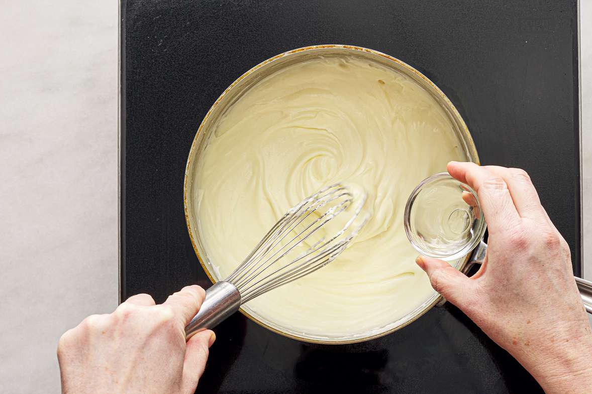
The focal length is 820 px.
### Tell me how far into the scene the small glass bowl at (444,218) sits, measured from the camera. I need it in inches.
22.9 inches

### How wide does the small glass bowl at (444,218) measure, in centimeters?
6.1 centimeters

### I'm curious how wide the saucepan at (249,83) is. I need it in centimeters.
19.9 centimeters

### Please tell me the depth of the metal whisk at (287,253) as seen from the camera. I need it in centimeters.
58.7 centimeters

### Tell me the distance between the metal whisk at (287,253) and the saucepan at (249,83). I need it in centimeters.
12.2 centimeters

